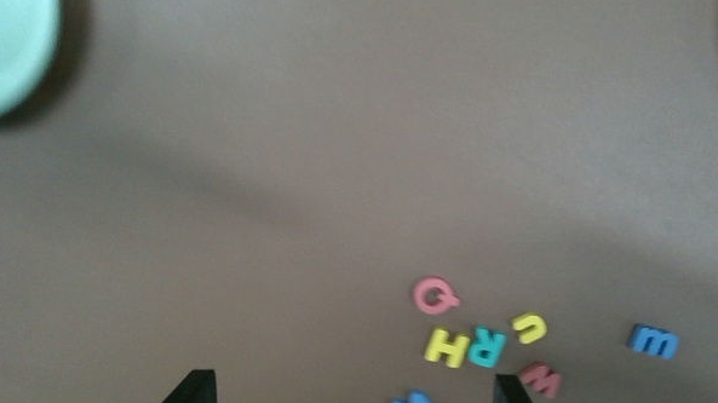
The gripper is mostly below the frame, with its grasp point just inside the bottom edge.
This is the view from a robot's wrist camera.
Q1. Where does the pale mint green round plate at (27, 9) sit, left or right, with respect to the gripper?
A: right
B: left
A1. B

Q2. The pale mint green round plate: still ahead of the fingertips after they advance 20 inches in the direction they face?
A: No
B: Yes
A2. A

